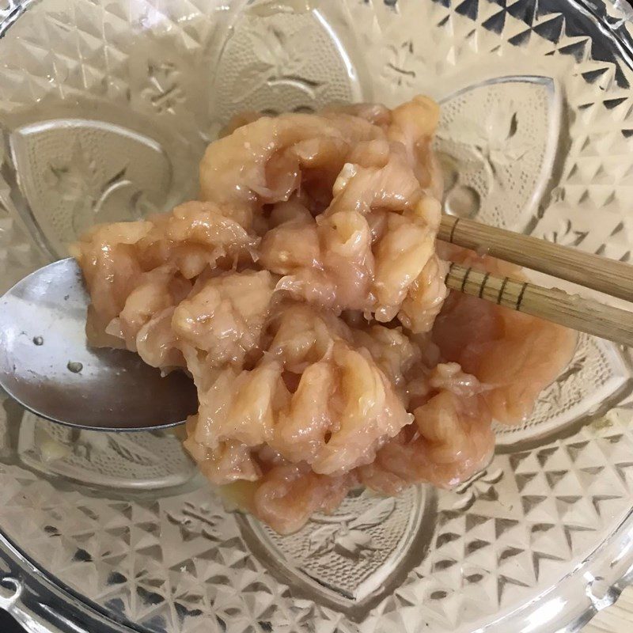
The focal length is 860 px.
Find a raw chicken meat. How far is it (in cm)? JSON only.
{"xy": [318, 314], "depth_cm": 23.3}
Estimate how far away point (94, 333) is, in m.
0.253
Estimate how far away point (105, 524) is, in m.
0.250
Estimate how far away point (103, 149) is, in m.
0.284
